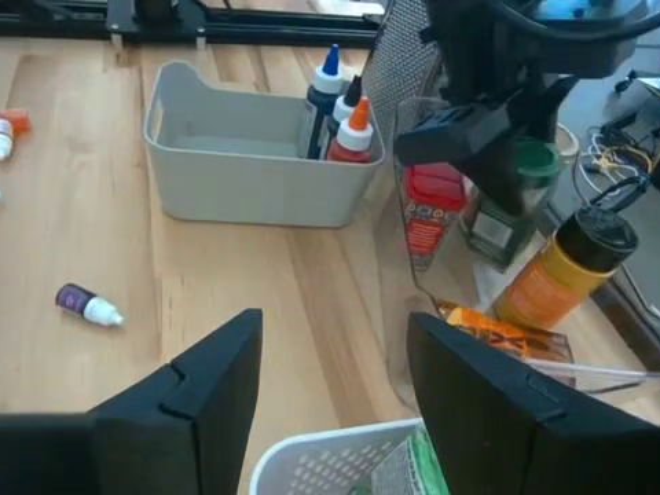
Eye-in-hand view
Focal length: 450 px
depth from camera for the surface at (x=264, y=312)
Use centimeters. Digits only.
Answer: 34.7
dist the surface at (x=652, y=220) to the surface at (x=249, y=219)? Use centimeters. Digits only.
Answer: 227.8
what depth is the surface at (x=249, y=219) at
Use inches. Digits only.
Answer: 15.6
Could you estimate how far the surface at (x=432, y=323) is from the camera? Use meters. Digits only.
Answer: 0.097
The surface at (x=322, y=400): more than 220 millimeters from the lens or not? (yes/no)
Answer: yes
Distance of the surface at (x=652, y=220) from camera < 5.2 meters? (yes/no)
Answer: yes
